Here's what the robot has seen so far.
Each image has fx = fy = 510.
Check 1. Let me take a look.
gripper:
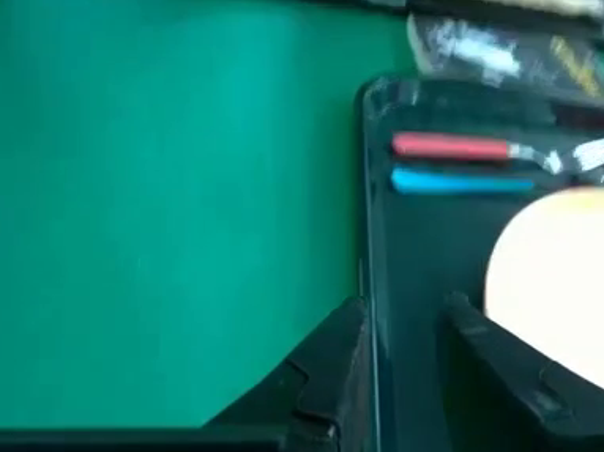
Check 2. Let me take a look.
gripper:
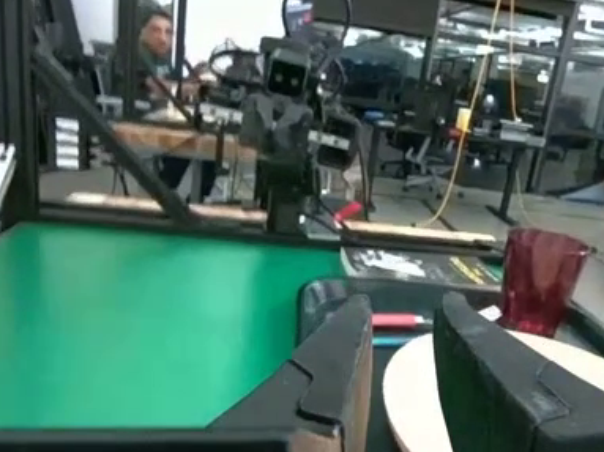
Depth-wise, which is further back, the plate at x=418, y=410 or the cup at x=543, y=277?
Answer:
The cup
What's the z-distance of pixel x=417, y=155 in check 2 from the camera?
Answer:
Roughly 4.804 metres
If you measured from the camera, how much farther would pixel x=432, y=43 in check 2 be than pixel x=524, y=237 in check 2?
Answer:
Roughly 4.058 metres
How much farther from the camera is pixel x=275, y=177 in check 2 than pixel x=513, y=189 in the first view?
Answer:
0.375 metres
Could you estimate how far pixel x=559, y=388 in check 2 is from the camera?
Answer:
Roughly 0.062 metres
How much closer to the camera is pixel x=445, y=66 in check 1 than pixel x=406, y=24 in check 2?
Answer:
4.095 metres
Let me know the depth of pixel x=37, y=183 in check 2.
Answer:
Roughly 0.770 metres
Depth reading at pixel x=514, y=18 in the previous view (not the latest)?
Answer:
Roughly 0.588 metres
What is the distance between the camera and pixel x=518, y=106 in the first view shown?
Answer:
Roughly 0.446 metres
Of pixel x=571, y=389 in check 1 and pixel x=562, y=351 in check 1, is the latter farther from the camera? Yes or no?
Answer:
Yes
